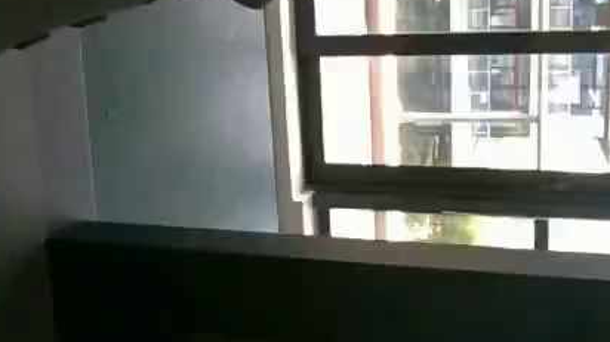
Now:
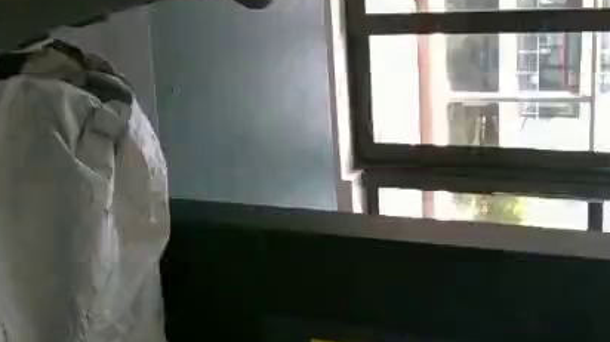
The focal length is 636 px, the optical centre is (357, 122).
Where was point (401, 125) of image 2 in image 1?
[353, 145]
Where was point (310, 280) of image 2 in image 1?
[236, 299]
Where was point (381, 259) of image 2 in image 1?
[304, 278]
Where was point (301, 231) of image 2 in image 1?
[228, 252]
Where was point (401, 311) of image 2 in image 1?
[324, 327]
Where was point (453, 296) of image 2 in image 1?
[372, 312]
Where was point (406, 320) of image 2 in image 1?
[328, 336]
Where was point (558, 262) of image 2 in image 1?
[468, 278]
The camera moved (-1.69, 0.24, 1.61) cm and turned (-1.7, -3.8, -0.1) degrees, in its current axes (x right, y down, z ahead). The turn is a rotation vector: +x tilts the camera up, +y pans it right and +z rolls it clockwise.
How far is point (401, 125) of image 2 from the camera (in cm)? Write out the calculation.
Match in image 1: (353, 145)
Lens distortion: small
With the camera's turn undone = (353, 145) rotated by (1.7, 3.8, 0.1) degrees = (395, 126)
Shift in x = 395 − 401 = -6 px, too small to triangulate
Depth by eye ≈ 248.7 cm
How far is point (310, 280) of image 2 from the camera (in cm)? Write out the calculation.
Match in image 1: (236, 299)
Lens distortion: small
With the camera's turn undone = (236, 299) rotated by (1.7, 3.8, 0.1) degrees = (280, 277)
Shift in x = 280 − 310 = -30 px
Pixels from centre = 280 − 357 = -77 px
Depth = (focal length × move right − pixels from centre × move ahead) ÷ shift = (636 × (-1.69) − (-77) × 1.61) ÷ (-30) = (-1074.84 − (-123.97)) ÷ (-30) = -950.87 ÷ (-30) = 31.7 cm
